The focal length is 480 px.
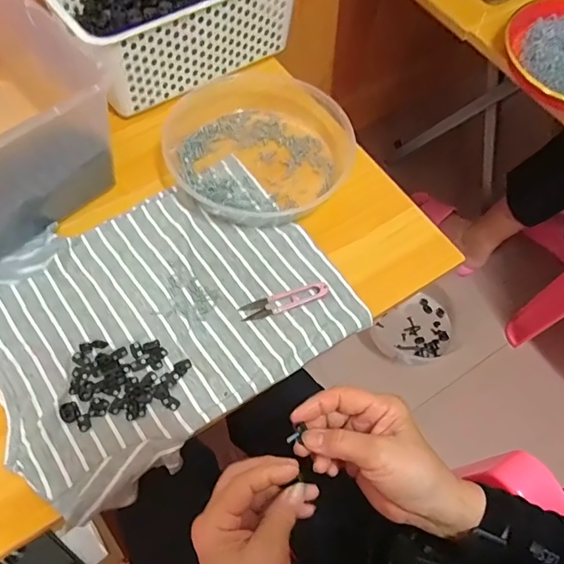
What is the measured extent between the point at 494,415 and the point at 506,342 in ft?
0.558

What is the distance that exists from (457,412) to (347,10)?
0.906m

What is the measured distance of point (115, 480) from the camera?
1.401 ft

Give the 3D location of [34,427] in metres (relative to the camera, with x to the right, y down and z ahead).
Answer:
(-0.247, 0.147, 0.450)

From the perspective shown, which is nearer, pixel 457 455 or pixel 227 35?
pixel 227 35

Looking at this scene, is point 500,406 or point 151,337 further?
point 500,406

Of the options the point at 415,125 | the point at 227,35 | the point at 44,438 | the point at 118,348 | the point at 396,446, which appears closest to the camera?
the point at 396,446

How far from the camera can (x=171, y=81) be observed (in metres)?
0.676

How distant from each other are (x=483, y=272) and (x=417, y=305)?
0.542 ft

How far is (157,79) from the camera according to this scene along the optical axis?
661mm

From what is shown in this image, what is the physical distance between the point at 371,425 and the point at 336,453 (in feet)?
0.119

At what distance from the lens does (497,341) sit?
1.102 meters

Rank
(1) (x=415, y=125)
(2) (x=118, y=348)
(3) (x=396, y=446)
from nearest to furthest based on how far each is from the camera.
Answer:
(3) (x=396, y=446) < (2) (x=118, y=348) < (1) (x=415, y=125)

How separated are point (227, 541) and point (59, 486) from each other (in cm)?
21.7

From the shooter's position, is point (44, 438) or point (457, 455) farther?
point (457, 455)

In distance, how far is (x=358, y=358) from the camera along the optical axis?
1055 mm

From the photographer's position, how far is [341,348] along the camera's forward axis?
1053mm

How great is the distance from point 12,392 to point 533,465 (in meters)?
0.536

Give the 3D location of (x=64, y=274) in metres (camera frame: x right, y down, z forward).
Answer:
(-0.245, -0.003, 0.542)

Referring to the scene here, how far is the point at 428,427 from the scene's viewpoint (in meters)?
1.112

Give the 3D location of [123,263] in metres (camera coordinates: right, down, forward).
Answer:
(-0.183, -0.015, 0.558)

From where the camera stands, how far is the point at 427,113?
1197 millimetres

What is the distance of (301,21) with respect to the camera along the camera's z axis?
101.7cm
